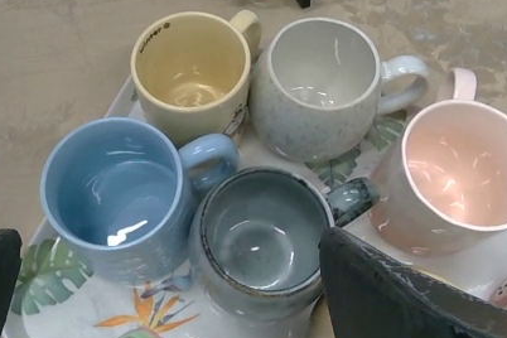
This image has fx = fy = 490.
With image x growing to the right, if the target is the pink cup at pixel (462, 178) and the gripper is at the off-white cup at pixel (191, 59), is the error (target x minus gripper x) negative or positive?
positive
Which border of the frame, right or left, lies furthest from the pink cup at pixel (462, 178)?
left
Rejecting the object shown higher in the frame, which of the light blue cup at pixel (120, 191) or the off-white cup at pixel (191, 59) would be chosen?
the light blue cup
